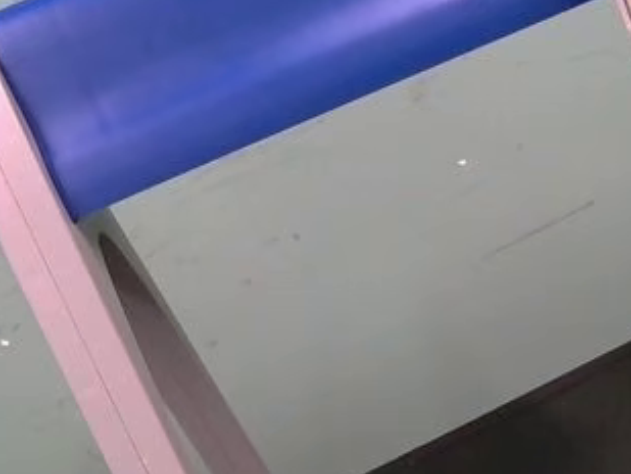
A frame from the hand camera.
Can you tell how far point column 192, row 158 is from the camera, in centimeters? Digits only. 27.4
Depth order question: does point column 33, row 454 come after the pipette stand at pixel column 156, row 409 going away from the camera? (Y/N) Y
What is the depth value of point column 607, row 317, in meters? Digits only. 0.713
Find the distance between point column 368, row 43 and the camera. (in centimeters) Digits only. 26.9
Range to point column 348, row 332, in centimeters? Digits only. 69.7
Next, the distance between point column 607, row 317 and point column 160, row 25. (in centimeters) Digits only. 55.9
